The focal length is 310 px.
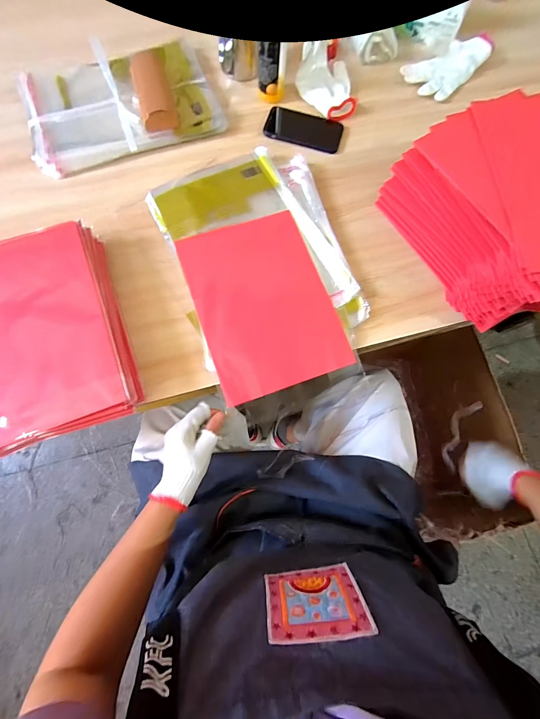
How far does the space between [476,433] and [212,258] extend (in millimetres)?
909

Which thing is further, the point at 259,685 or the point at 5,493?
the point at 5,493

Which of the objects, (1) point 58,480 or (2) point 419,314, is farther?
(1) point 58,480

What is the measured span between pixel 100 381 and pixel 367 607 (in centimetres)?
41.4

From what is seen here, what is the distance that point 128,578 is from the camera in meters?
0.35

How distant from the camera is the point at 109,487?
116.4cm

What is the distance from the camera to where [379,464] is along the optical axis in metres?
0.53

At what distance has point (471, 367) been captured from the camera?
36.39 inches

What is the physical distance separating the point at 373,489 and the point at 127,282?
0.51 meters

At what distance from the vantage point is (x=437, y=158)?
46.4 cm

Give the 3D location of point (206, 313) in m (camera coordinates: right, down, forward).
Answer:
(-0.099, -0.072, 0.483)

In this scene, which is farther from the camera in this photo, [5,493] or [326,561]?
[5,493]

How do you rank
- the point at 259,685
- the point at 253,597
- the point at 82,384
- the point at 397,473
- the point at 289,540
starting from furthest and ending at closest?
the point at 397,473, the point at 82,384, the point at 289,540, the point at 253,597, the point at 259,685

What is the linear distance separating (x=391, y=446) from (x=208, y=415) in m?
0.33

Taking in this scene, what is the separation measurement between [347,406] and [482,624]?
1.15m

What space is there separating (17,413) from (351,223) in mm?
597

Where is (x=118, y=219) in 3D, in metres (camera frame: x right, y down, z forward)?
(-0.262, -0.243, 0.537)

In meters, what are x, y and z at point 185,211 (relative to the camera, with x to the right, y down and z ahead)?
(-0.150, -0.261, 0.547)

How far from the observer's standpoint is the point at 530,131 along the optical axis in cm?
45.5

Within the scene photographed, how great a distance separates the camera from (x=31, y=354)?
432mm

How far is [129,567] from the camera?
0.35 metres

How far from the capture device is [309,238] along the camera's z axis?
20.73 inches

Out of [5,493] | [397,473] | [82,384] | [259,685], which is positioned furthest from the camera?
[5,493]
